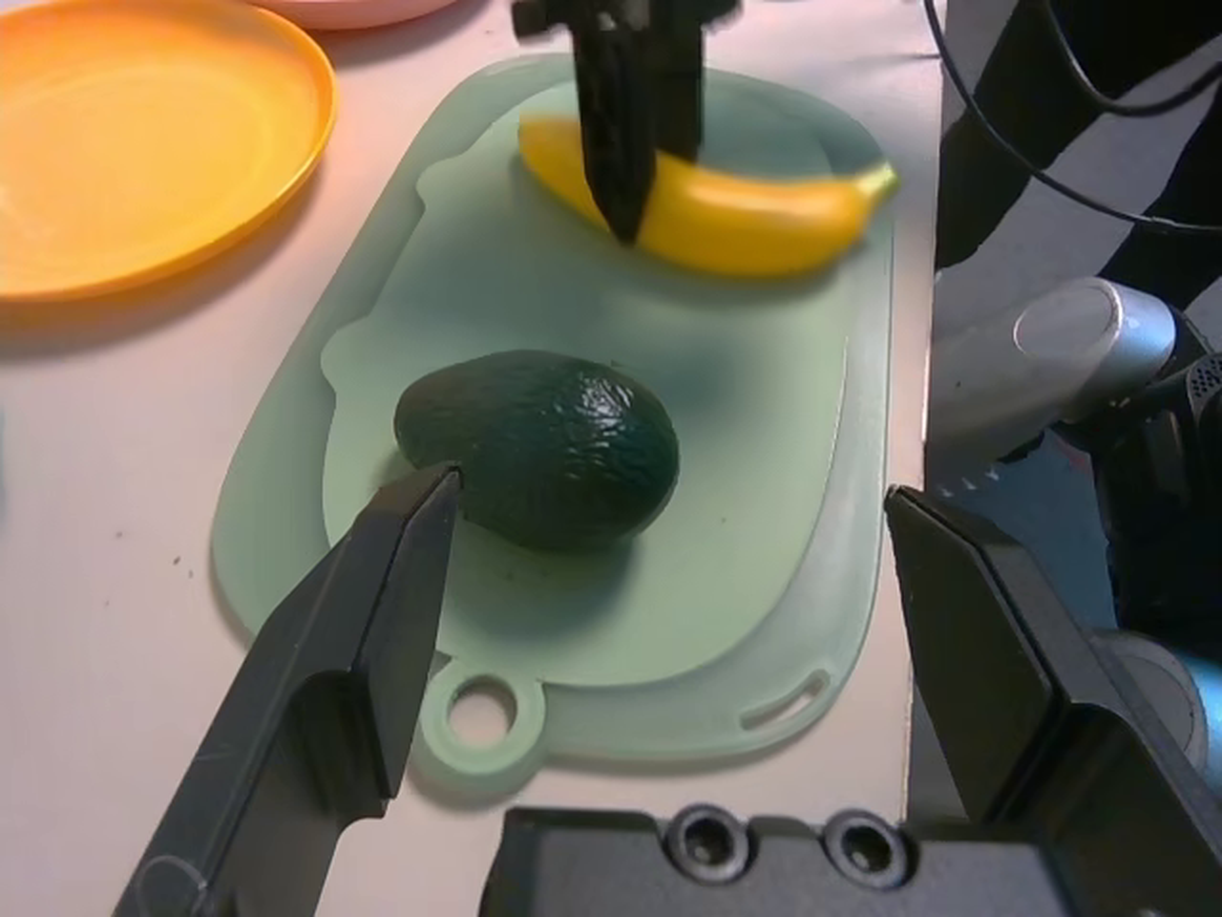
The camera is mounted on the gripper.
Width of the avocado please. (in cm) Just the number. 5.5
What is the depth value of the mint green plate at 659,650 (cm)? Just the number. 23.2
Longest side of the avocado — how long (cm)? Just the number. 8.6
